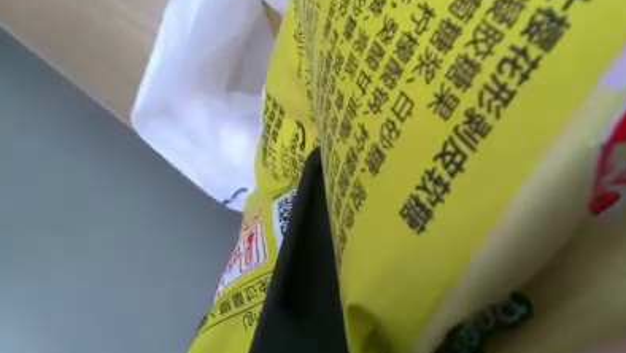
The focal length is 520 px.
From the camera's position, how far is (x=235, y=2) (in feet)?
1.139

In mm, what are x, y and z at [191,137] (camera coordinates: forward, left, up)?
(329, 76, 25)

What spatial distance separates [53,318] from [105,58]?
3.180 feet

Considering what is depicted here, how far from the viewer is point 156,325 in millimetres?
1139

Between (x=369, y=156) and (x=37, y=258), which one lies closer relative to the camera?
(x=369, y=156)

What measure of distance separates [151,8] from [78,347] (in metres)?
0.992

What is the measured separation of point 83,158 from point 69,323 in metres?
0.395

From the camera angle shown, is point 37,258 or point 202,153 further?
point 37,258

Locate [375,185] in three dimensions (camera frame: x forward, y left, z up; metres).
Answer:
(0.069, -0.009, -0.001)

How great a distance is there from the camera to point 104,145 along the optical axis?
49.48 inches

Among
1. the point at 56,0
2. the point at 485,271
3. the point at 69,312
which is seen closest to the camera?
the point at 485,271

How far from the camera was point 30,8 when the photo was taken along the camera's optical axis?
1.687 feet

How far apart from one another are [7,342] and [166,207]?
0.534 m

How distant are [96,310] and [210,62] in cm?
101.3

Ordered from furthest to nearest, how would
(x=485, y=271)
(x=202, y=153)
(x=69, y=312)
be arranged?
(x=69, y=312), (x=202, y=153), (x=485, y=271)

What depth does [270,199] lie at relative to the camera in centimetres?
12.1

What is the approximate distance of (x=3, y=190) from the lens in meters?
1.323

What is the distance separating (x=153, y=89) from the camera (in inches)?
12.85

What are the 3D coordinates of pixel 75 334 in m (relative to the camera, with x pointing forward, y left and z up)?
(1.196, 0.552, -0.369)

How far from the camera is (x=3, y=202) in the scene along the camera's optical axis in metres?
1.317

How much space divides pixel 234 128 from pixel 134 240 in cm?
93.0

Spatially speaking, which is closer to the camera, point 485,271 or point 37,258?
point 485,271

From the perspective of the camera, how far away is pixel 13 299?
126.1 centimetres
